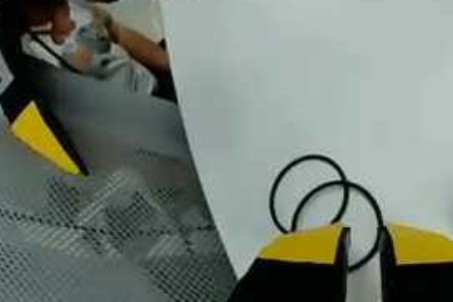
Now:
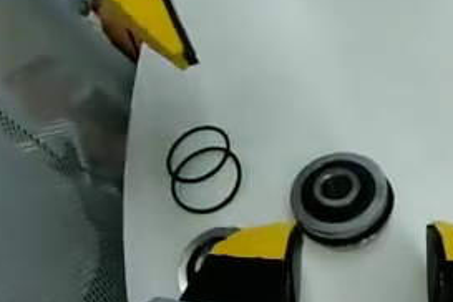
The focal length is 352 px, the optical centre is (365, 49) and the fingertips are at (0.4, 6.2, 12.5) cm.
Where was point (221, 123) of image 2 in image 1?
[311, 145]
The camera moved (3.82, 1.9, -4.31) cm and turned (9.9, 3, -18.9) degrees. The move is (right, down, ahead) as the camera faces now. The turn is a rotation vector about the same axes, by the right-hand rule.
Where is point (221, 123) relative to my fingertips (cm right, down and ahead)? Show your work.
Same point in image 1: (311, 145)
Lens distortion: large, but it mostly cancels out here
With the camera's turn undone = (311, 145) rotated by (-9.9, -3, 18.9) degrees = (248, 187)
Disparity in y = 187 - 123 = 64 px
Pixels from centre = 187 - 49 = 138 px
Depth = (focal length * move down - pixels from centre * move ahead) / disparity = (352 * 1.9 - 138 * (-4.31)) / 64 = (668.8 - (-594.78)) / 64 = 1263.58 / 64 = 19.7 cm
Right of the camera ~ -8.7 cm
Down from the camera ~ 4.5 cm
From the fingertips = (right, down, depth) - fingertips = (-8.7, 4.5, 19.7) - (0.4, 6.2, 12.5) = (-9.1, -1.7, 7.2) cm
Would the fingertips close on that exact spot? no
